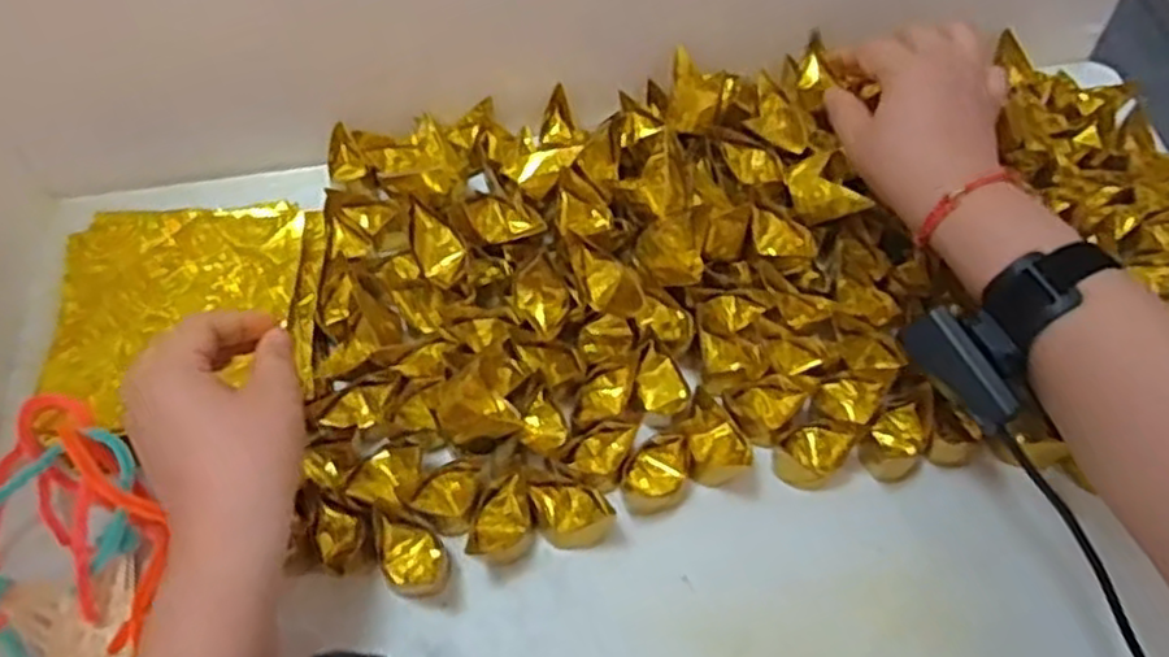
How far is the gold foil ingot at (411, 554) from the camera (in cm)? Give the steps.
Opposite edges: (411, 523), (411, 597)
Actual size ≈ 4.1 cm
Apparent size = 597 - 523 = 74 px
Focal length ≈ 900 px
Distance = focal length · actual size / apparent size = 900 · 4.1 / 74 = 49.9 cm
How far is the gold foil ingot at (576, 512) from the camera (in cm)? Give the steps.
Opposite edges: (535, 515), (615, 515)
Actual size ≈ 4.5 cm
Apparent size = 615 - 535 = 80 px
Distance = focal length · actual size / apparent size = 900 · 4.5 / 80 = 50.6 cm
